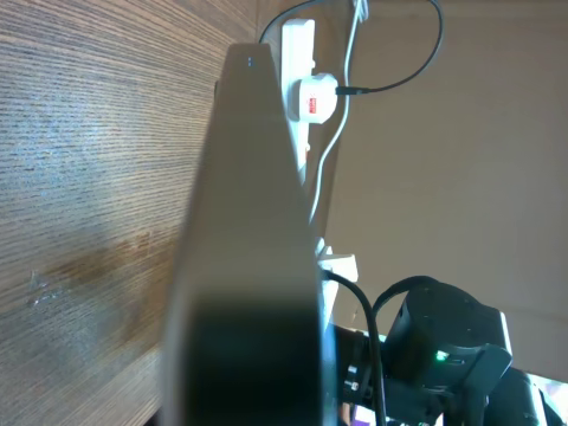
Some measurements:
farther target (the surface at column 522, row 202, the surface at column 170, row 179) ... the surface at column 522, row 202
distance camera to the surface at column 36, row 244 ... 6.3 inches
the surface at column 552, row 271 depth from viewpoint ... 33.3 inches
